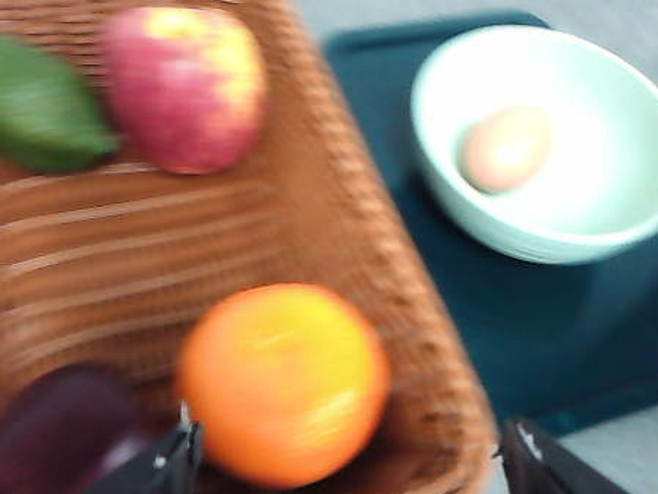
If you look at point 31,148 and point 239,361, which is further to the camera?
point 31,148

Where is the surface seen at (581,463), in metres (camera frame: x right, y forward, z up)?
(0.040, 0.103, -0.035)

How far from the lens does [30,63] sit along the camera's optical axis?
0.304m

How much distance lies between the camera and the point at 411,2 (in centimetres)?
46.5

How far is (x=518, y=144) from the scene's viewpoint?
0.355 m

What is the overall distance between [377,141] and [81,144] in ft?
0.530

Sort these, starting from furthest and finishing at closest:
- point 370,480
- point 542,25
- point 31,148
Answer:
point 542,25 → point 31,148 → point 370,480

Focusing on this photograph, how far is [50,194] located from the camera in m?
0.332

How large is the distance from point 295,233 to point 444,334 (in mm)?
105

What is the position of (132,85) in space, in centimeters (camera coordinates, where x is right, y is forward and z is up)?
(-8.5, 29.8, 7.0)

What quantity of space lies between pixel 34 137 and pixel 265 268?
0.384ft

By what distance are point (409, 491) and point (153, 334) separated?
139 millimetres

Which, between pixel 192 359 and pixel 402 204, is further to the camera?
pixel 402 204

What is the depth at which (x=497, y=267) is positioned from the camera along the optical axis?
13.91 inches

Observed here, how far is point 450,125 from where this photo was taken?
1.204ft

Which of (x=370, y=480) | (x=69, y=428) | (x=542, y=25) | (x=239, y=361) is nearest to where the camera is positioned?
(x=69, y=428)

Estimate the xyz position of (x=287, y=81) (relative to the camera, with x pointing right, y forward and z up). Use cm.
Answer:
(-2.0, 33.9, 8.2)

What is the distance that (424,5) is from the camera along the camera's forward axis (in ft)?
1.528

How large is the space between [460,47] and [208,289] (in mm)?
185

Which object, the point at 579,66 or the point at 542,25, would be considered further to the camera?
the point at 542,25

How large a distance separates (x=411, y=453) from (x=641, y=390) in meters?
0.136

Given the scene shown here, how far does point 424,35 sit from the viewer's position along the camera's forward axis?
0.440 m

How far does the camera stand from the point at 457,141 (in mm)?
374
